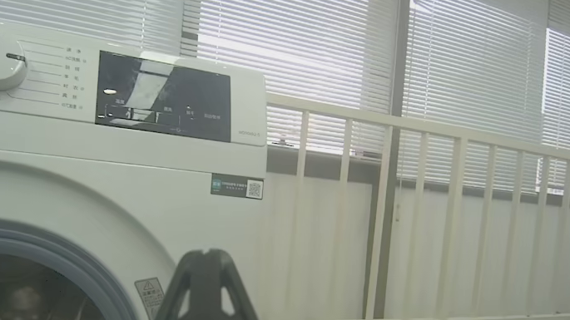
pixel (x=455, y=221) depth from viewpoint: 187 cm
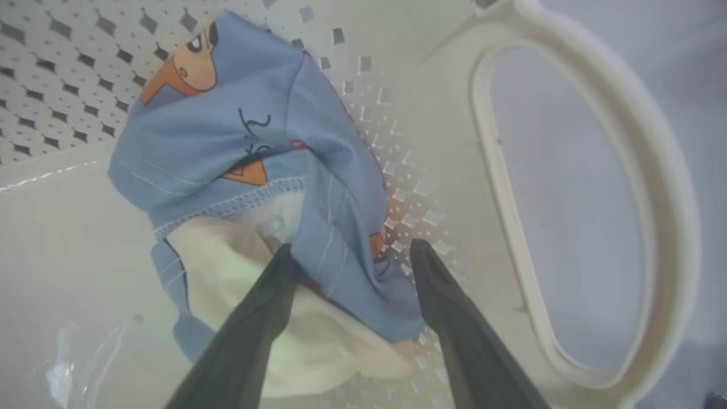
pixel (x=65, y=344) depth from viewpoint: 15 cm
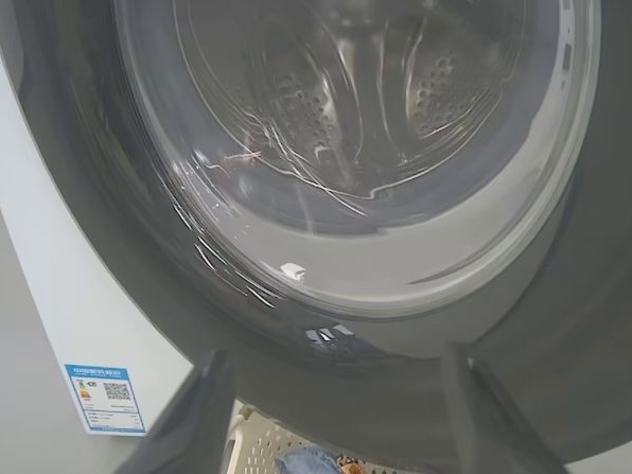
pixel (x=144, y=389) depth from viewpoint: 57 cm
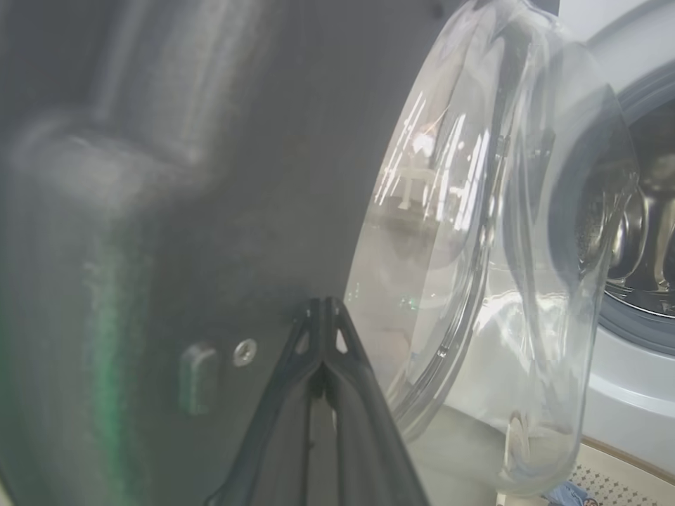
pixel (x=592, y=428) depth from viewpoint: 47 cm
